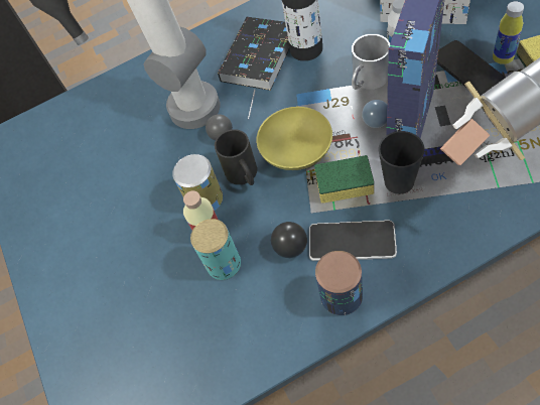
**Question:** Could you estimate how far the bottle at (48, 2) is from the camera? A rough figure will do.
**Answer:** 1.20 meters

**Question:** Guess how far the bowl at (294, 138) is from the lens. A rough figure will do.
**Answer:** 1.23 meters

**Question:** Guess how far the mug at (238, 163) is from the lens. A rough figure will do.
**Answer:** 1.14 meters

